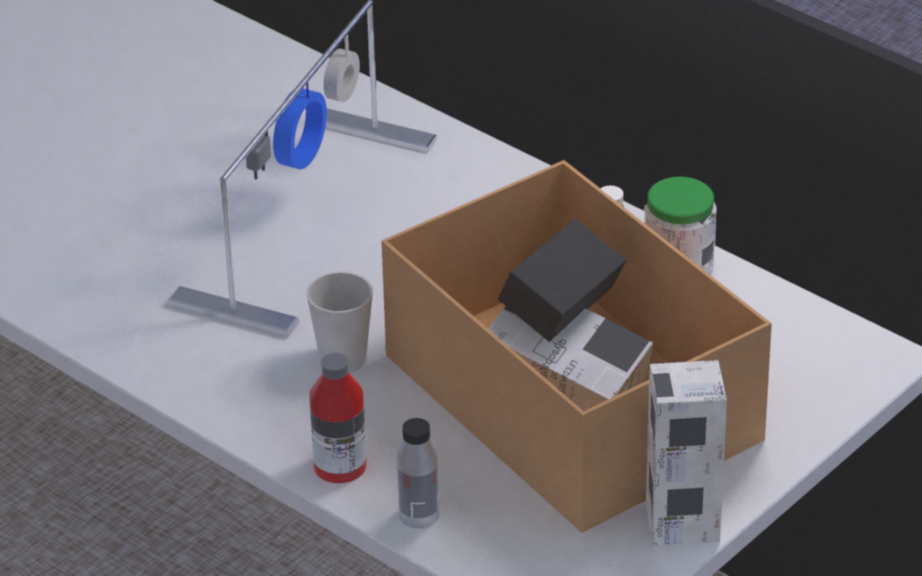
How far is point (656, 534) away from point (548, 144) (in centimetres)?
105.9

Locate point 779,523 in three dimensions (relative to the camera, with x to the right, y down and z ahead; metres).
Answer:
(0.449, 0.332, 4.412)

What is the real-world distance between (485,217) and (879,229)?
60.9cm

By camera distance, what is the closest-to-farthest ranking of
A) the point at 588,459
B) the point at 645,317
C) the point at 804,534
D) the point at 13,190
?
the point at 588,459, the point at 645,317, the point at 13,190, the point at 804,534

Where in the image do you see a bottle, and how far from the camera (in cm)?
[418,476], 339.0 cm

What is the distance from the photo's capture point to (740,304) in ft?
11.384

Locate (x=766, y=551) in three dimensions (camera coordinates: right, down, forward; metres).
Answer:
(0.435, 0.375, 4.462)

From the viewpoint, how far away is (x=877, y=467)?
4213 mm

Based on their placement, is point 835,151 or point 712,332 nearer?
point 712,332

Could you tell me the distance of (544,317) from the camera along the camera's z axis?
351.6 cm

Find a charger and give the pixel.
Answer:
(258, 155)

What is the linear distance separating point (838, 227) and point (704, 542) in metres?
0.751

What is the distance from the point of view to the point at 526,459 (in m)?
3.471

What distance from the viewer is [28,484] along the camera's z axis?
15.521 ft

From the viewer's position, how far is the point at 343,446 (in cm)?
346.6

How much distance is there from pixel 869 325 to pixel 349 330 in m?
0.619

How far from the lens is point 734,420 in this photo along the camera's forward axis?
3.489m

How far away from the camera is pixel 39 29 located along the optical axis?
4.228m
